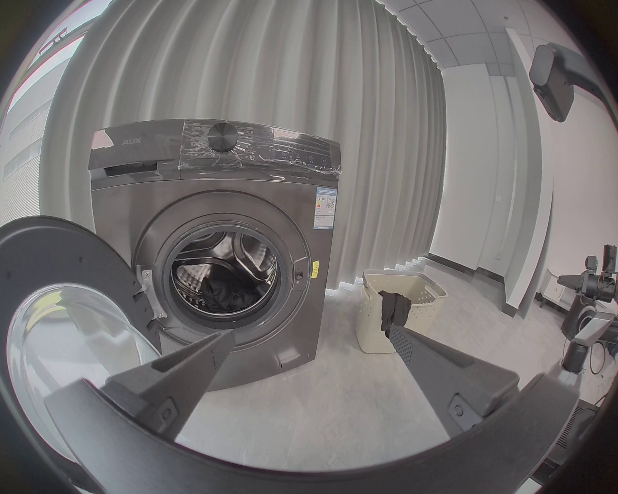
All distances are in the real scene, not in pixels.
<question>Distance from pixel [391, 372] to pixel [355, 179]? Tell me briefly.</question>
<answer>Looks like 1.06 m.</answer>
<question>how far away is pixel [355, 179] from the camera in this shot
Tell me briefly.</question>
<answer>Somewhere near 0.97 m.</answer>
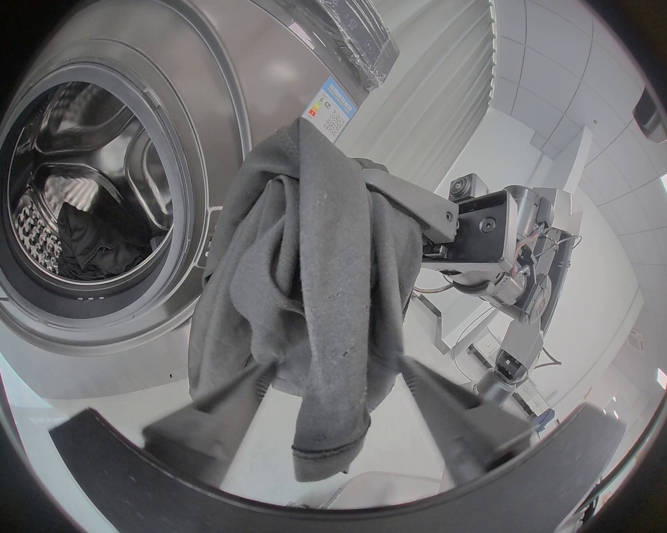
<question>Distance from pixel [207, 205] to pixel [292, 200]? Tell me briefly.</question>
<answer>Looks like 0.17 m.</answer>
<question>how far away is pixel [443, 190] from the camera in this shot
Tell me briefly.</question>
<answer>Somewhere near 2.03 m.</answer>
